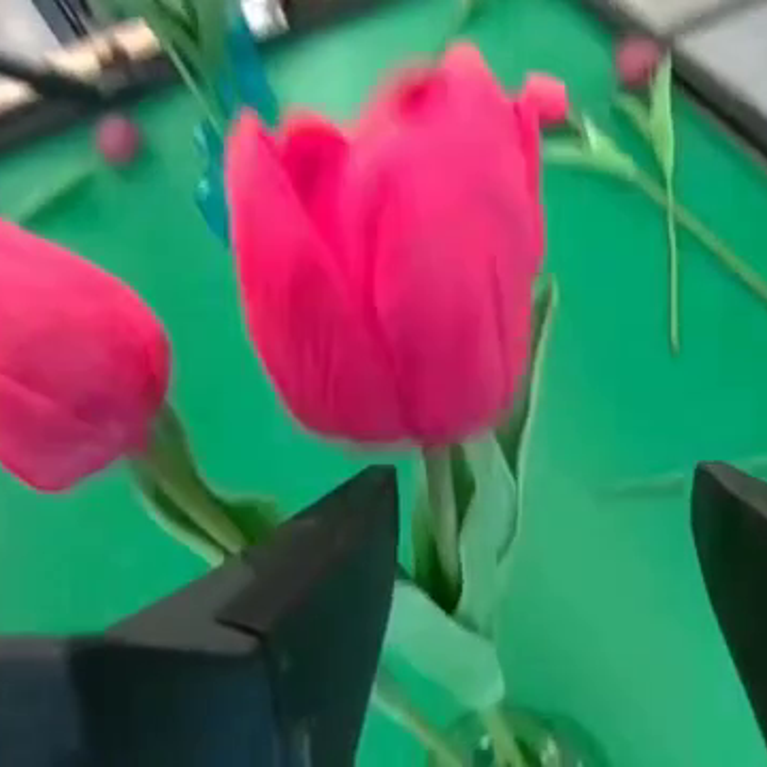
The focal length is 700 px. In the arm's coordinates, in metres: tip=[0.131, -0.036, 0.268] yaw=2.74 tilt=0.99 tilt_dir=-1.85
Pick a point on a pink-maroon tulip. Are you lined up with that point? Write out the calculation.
Pink-maroon tulip: at (386, 209)
Where the gripper would land if lowered straight down: (606, 747)
Gap right in the picture ≈ -0.016 m
Gap up in the picture ≈ 0.027 m
Picture right, in the arm's axes = (cos(yaw), sin(yaw)) = (cos(2.74), sin(2.74)) = (-0.920, 0.391)
Picture up, in the arm's axes = (-sin(yaw), cos(yaw)) = (-0.391, -0.920)
Move = gap right × picture right + gap up × picture up = -0.016 × (-0.920, 0.391) + 0.027 × (-0.391, -0.920) = (0.004, -0.031) m
Target = tip + move = (0.131, -0.036) + (0.004, -0.031) = (0.135, -0.067) m
Length of the move = √(0.004² + (-0.031)²) = 0.031 m
Lined up (within 0.02 m)? 0.031 ≥ 0.02, so no
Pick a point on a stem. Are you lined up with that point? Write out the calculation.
Stem: at (444, 482)
Where the gripper would land if lowered straight down: (606, 747)
Gap right in the picture ≈ -0.019 m
Gap up in the picture ≈ 0.011 m
Picture right, in the arm's axes = (cos(yaw), sin(yaw)) = (cos(2.74), sin(2.74)) = (-0.920, 0.391)
Picture up, in the arm's axes = (-sin(yaw), cos(yaw)) = (-0.391, -0.920)
Move = gap right × picture right + gap up × picture up = -0.019 × (-0.920, 0.391) + 0.011 × (-0.391, -0.920) = (0.013, -0.018) m
Target = tip + move = (0.131, -0.036) + (0.013, -0.018) = (0.144, -0.054) m
Length of the move = √(0.013² + (-0.018)²) = 0.022 m
Lined up (within 0.02 m)? 0.022 ≥ 0.02, so no
